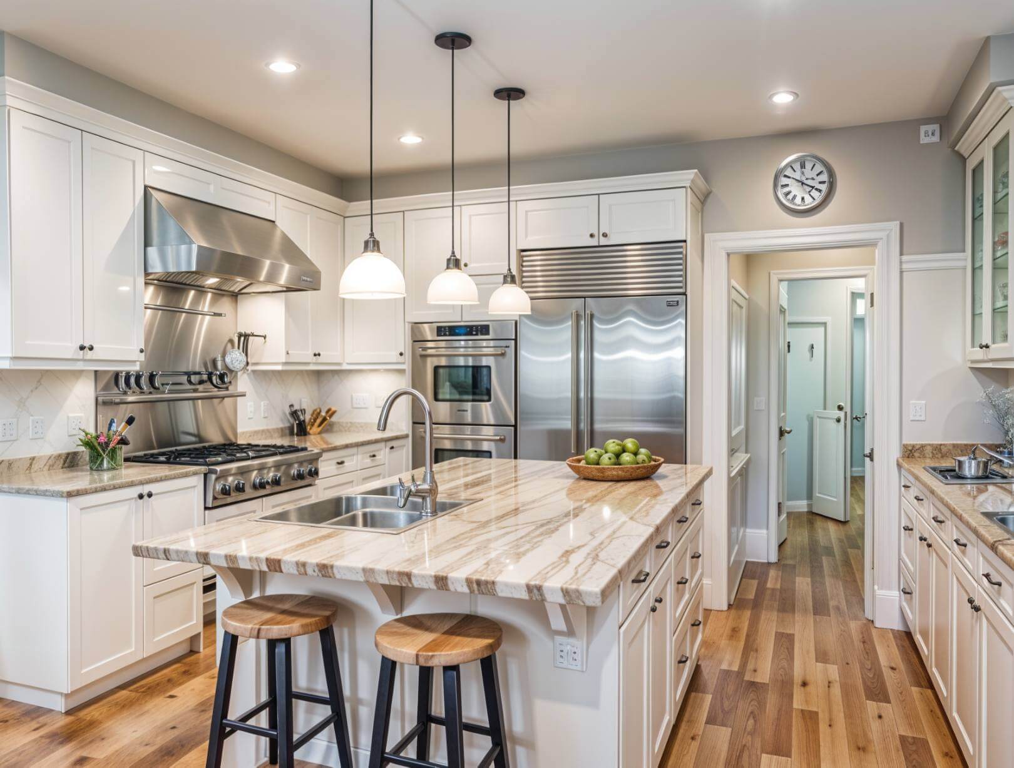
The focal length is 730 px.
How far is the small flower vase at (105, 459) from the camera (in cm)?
337.1
